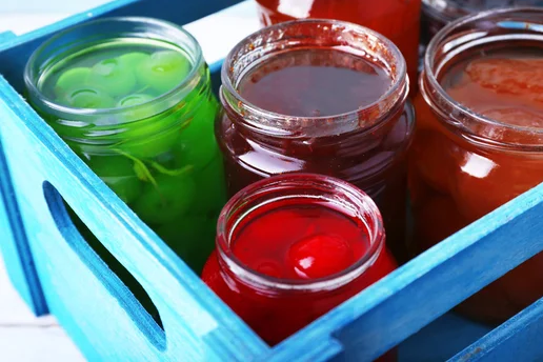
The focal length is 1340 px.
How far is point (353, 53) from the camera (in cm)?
56.5
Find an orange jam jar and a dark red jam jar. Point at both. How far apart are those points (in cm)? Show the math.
Orange jam jar: pixel (516, 135), depth ≈ 52.9 cm
Dark red jam jar: pixel (319, 111), depth ≈ 53.1 cm
Difference in the image plane ≈ 7.8 cm
Depth difference = 53.1 − 52.9 = 0.2 cm
Straight-line distance = √(difference in the image plane² + depth difference²) = √(7.8² + 0.2²) = 7.8 cm
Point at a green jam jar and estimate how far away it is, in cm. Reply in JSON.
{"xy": [139, 121], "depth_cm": 54.4}
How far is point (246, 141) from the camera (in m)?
0.536
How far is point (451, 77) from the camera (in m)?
0.586
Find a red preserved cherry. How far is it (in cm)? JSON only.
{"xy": [320, 256], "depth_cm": 48.6}
